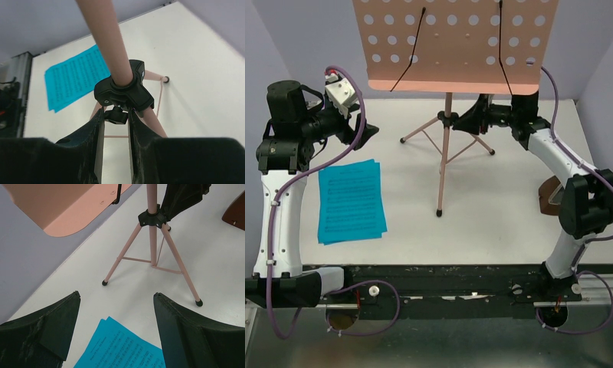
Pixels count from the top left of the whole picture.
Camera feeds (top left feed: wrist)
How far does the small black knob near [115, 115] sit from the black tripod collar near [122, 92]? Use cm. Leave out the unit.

2.3

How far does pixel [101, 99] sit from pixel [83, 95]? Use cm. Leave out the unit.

36.9

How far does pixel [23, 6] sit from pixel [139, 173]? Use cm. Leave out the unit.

74.5

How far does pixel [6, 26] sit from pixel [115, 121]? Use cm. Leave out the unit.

73.5

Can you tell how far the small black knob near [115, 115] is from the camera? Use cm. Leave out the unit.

14.4

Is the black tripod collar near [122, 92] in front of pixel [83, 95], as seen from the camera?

Yes.

